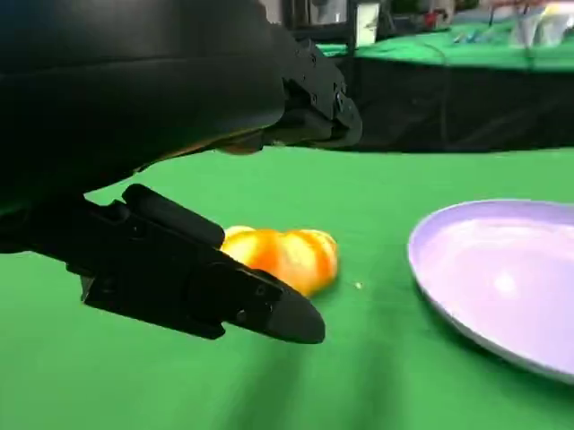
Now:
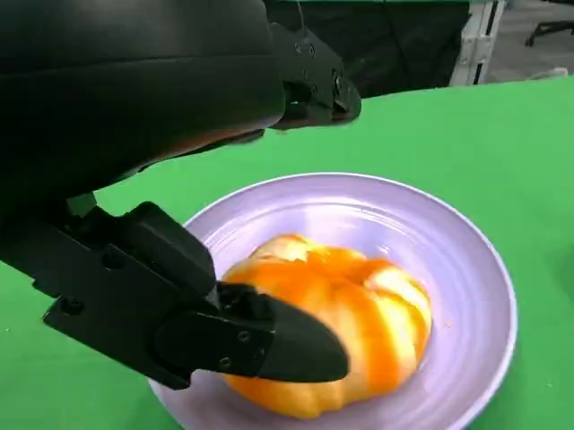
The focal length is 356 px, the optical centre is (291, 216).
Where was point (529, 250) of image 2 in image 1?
out of view
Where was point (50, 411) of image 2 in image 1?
[345, 335]
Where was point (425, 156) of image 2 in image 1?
out of view
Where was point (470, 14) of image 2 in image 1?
out of view
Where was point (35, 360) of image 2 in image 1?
[317, 302]
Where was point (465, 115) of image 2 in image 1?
out of view
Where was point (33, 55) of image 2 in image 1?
on the gripper
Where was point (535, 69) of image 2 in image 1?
out of view
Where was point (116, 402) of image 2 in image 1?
[395, 338]
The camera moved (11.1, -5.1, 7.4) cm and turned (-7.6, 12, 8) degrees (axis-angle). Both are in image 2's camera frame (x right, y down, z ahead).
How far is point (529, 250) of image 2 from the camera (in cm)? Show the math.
Match in image 1: out of view, so can't triangulate
Estimated depth ≈ 22.4 cm
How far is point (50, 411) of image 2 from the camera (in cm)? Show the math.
Match in image 1: (345, 335)
Lens distortion: small
Corrected for the turn = (345, 335) rotated by (7.6, -12, -8) degrees = (282, 280)
Shift in x = 282 - 50 = 232 px
Pixels from centre = 282 - 291 = -9 px
Depth = (focal length * move right - pixels from centre * move ahead) / shift = (356 * 11.1 - (-9) * 7.4) / 232 = (3951.6 - (-66.6)) / 232 = 4018.2 / 232 = 17.3 cm
